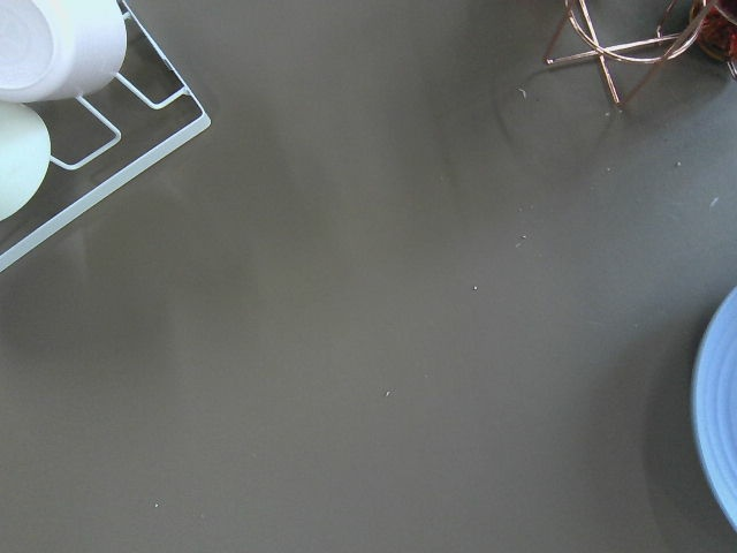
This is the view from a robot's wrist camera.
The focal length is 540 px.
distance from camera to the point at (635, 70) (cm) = 38.4
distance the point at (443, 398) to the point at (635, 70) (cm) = 27.0
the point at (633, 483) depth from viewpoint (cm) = 33.4
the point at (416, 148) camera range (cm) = 37.7
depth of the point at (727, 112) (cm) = 37.6
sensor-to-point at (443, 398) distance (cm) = 34.6
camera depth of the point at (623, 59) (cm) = 32.4
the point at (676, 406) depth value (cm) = 34.2
